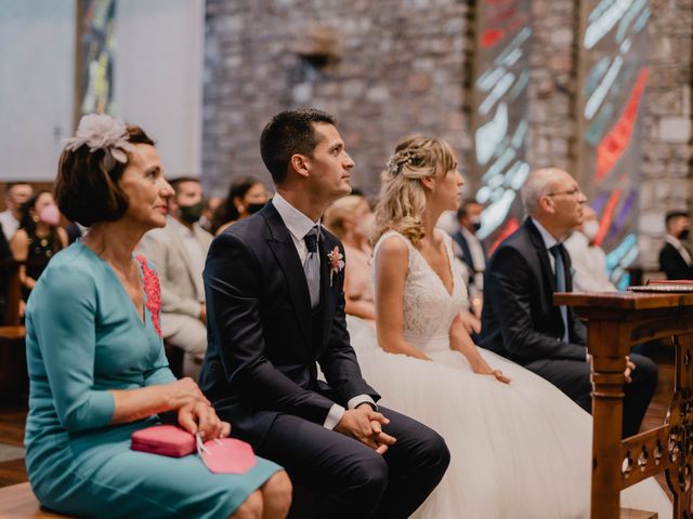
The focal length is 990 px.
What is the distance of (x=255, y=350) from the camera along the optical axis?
2.77 metres

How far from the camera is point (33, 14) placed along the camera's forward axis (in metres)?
13.7

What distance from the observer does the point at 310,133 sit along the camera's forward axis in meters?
3.04

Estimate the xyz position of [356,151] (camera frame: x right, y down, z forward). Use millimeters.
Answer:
(119, -1252, 11547)

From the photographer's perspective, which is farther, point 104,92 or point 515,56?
point 104,92

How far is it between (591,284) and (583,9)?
16.8 ft

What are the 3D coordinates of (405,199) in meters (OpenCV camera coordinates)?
(0.23, -0.23, 3.87)

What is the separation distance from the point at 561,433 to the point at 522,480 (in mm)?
289

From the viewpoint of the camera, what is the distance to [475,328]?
5582 mm

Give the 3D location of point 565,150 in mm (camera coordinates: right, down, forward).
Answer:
(2306, -1144, 10453)

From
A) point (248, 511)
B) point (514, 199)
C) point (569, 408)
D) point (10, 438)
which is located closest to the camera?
point (248, 511)

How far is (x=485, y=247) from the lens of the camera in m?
10.9

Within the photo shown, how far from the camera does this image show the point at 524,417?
3537mm

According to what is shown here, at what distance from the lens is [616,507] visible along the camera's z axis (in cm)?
284

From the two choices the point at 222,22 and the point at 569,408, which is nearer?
the point at 569,408

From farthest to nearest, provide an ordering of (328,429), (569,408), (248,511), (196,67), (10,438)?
(196,67)
(10,438)
(569,408)
(328,429)
(248,511)

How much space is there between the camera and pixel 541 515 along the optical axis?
3383 millimetres

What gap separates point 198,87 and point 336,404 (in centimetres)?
1046

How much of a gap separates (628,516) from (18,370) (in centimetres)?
445

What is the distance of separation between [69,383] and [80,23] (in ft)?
39.4

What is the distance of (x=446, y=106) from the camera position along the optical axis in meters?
11.0

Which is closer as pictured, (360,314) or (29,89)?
(360,314)

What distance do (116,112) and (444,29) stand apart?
4.53m
